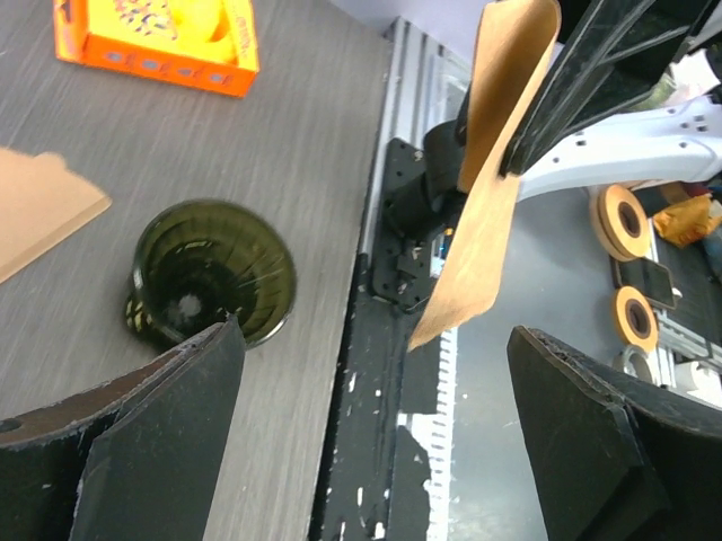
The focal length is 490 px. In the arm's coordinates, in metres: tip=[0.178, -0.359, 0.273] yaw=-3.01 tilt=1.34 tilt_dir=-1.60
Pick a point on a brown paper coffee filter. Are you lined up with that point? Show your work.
Brown paper coffee filter: pixel (0, 202)
Where the gripper would land if lowered vertically: (183, 421)
Offset right in the picture ≈ -0.142 m
Offset up in the picture ≈ 0.134 m
Picture right, in the arm's axes = (cos(yaw), sin(yaw)) = (cos(-3.01), sin(-3.01)) = (-0.991, -0.131)
Picture up, in the arm's axes = (-sin(yaw), cos(yaw)) = (0.131, -0.991)
Move = offset right · picture right + offset up · picture up = -0.142 · (-0.991, -0.131) + 0.134 · (0.131, -0.991) = (0.158, -0.114) m
Target = tip + move = (0.178, -0.359) + (0.158, -0.114) = (0.336, -0.473) m
Distance to move = √(0.158² + (-0.114)²) = 0.195 m
Lined up (within 0.02 m)? 0.195 ≥ 0.02, so no
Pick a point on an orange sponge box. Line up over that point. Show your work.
Orange sponge box: pixel (179, 42)
Where the gripper would land if lowered vertically: (183, 421)
Offset right in the picture ≈ -0.060 m
Offset up in the picture ≈ 0.295 m
Picture right, in the arm's axes = (cos(yaw), sin(yaw)) = (cos(-3.01), sin(-3.01)) = (-0.991, -0.131)
Picture up, in the arm's axes = (-sin(yaw), cos(yaw)) = (0.131, -0.991)
Move = offset right · picture right + offset up · picture up = -0.060 · (-0.991, -0.131) + 0.295 · (0.131, -0.991) = (0.098, -0.284) m
Target = tip + move = (0.178, -0.359) + (0.098, -0.284) = (0.276, -0.643) m
Distance to move = √(0.098² + (-0.284)²) = 0.300 m
Lined up already (within 0.02 m)? 0.300 ≥ 0.02, so no
